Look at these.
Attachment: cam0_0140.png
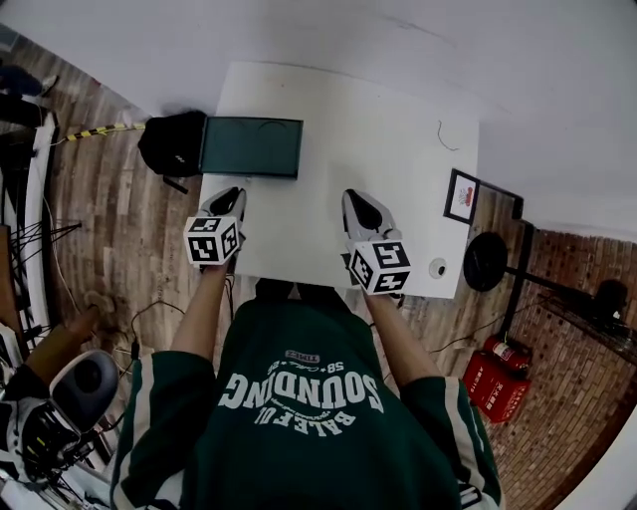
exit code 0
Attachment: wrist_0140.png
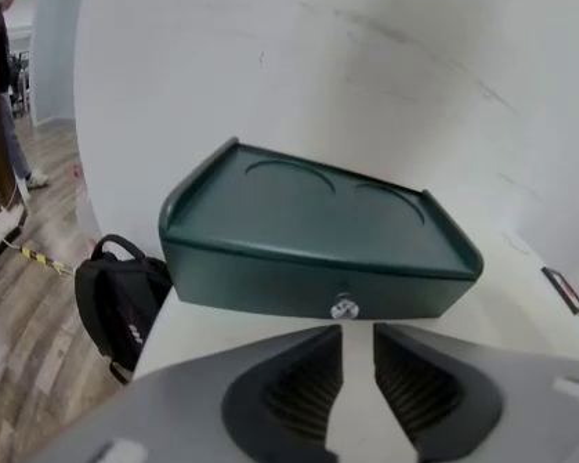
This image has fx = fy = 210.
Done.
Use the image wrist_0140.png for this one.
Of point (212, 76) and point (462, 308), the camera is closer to point (462, 308).
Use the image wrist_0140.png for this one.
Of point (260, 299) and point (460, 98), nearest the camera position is point (260, 299).
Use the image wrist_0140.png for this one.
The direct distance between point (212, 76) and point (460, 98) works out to 19.1 inches.
